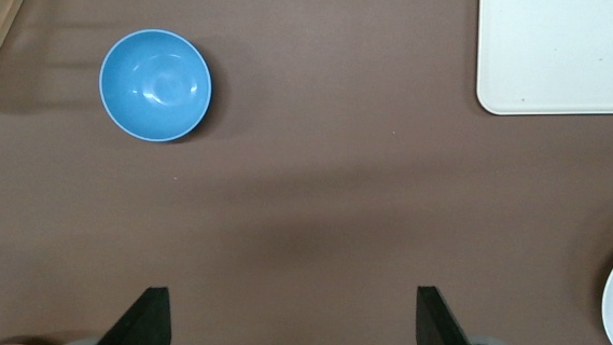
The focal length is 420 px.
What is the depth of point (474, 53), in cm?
54.8
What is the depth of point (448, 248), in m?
0.580
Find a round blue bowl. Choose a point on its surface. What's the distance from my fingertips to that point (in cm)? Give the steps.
Where the fingertips would meet: at (294, 295), depth ≈ 16.4 cm
Round blue bowl: at (156, 84), depth ≈ 53.7 cm
Forward = object depth - fingertip depth = 53.7 - 16.4 = 37.3 cm
Right of the fingertips ≈ -20.1 cm
Down from the fingertips ≈ -13.0 cm
Total distance = √(forward² + right² + down²) = √(37.3² + (-20.1)² + (-13.0)²) = 44.3 cm
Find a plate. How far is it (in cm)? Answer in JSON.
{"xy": [570, 5], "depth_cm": 54.2}
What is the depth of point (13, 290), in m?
0.579
